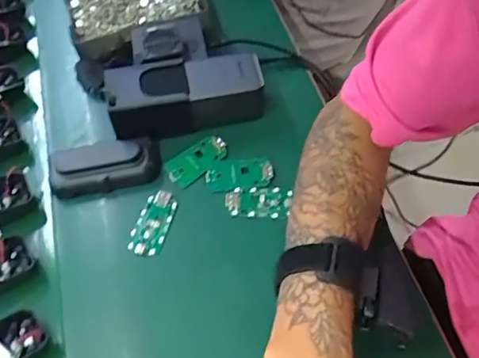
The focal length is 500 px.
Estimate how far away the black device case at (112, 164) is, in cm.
49.8
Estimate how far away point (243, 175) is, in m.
0.494
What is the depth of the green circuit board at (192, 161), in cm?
50.8
